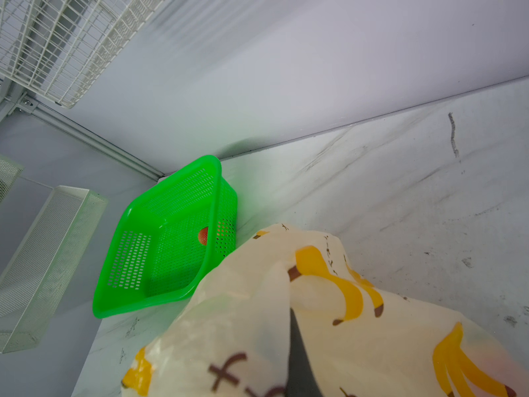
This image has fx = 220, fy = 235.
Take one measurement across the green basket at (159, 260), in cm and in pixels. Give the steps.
Real size ≈ 37.9 cm
Edge pixels: (95, 290), (236, 199)
Apparent size = √((236 - 95)² + (290 - 199)²) = 168 px
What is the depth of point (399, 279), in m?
0.274
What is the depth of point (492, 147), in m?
0.276
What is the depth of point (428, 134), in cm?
32.5
